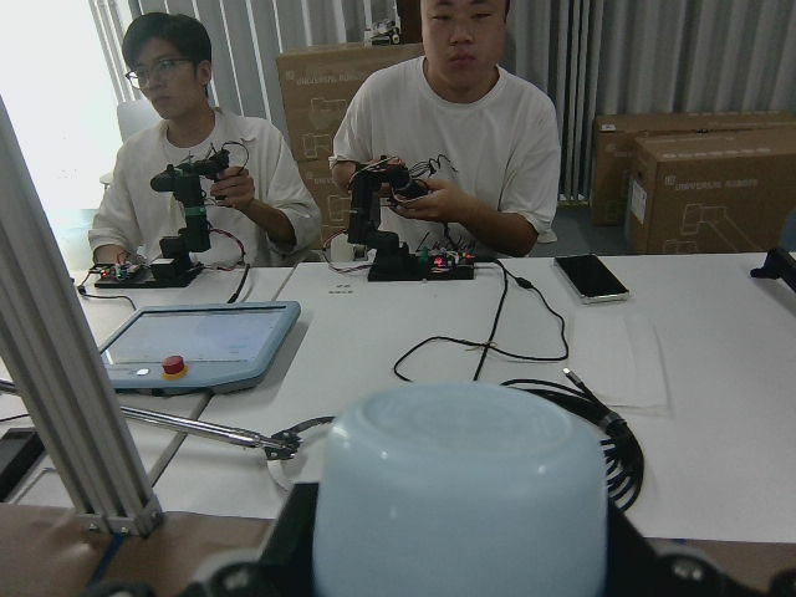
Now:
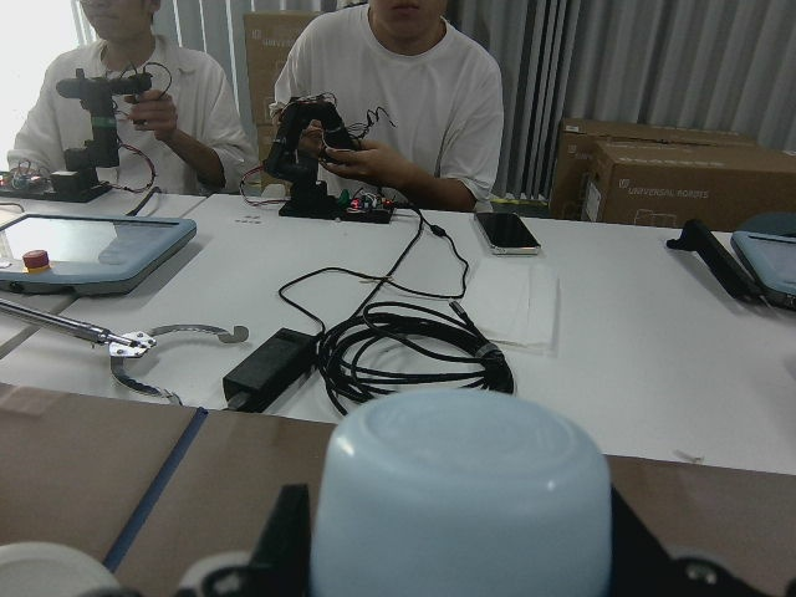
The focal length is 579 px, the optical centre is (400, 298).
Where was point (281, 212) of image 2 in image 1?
[369, 277]
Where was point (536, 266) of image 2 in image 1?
[630, 315]
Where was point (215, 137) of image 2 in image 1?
[281, 198]
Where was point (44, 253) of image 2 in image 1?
[180, 359]
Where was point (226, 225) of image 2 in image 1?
[322, 298]
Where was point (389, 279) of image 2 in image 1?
[492, 344]
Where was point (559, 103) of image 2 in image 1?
[591, 102]
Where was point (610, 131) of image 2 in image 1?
[647, 125]
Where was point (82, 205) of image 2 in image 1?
[182, 290]
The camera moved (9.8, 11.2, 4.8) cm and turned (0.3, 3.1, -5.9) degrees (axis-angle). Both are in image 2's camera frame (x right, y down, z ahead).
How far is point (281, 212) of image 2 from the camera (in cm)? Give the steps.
Same point in image 1: (369, 277)
Lens distortion: small
Corrected for the turn = (369, 277) rotated by (-0.3, -3.1, 5.9) degrees = (340, 275)
Shift in y = 275 − 212 = 63 px
Pixels from centre = 275 − 298 = -23 px
Depth = (focal length × move down − pixels from centre × move ahead) / shift = (579 × 11.2 − (-23) × 4.8) / 63 = (6484.8 − (-110.4)) / 63 = 6595.2 / 63 = 104.7 cm
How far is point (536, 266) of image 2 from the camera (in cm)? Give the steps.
Same point in image 1: (630, 315)
Lens distortion: small
Corrected for the turn = (630, 315) rotated by (-0.3, -3.1, 5.9) degrees = (592, 339)
Shift in y = 339 − 266 = 73 px
Pixels from centre = 339 − 298 = 41 px
Depth = (focal length × move down − pixels from centre × move ahead) / shift = (579 × 11.2 − 41 × 4.8) / 73 = (6484.8 − 196.8) / 73 = 6288 / 73 = 86.1 cm
